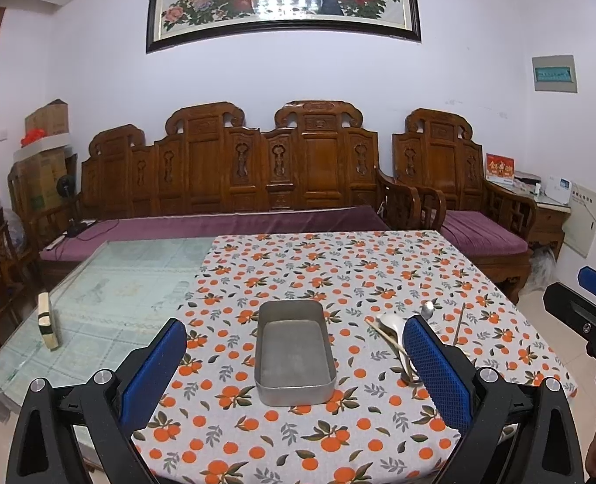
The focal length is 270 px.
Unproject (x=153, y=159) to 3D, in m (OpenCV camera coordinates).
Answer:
(-0.938, -0.540, 1.505)

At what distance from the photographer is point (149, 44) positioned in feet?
4.027

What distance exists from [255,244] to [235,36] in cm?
136.4

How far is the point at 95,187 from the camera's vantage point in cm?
151.7

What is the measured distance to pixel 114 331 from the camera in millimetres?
490

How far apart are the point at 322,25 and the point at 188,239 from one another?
1.464m

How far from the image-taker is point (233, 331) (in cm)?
51.5

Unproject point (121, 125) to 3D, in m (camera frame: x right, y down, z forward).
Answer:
(-1.231, -0.820, 1.456)

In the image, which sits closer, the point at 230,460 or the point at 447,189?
the point at 230,460

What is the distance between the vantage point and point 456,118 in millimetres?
1427

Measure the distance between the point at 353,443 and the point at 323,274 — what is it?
1.521 feet

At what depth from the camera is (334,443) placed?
29.4 centimetres

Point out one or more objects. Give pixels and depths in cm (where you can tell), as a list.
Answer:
- empty grey metal tray [294, 355]: 45.3 cm
- metal spoon [426, 309]
- small wooden block [48, 322]
- carved wooden sofa [230, 178]: 153.3 cm
- orange-patterned tablecloth [330, 269]: 73.2 cm

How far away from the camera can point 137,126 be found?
4.817ft

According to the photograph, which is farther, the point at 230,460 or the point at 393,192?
the point at 393,192

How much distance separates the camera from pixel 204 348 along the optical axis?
46.7 cm

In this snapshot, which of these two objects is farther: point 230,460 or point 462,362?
point 230,460

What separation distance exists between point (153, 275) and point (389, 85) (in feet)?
5.323
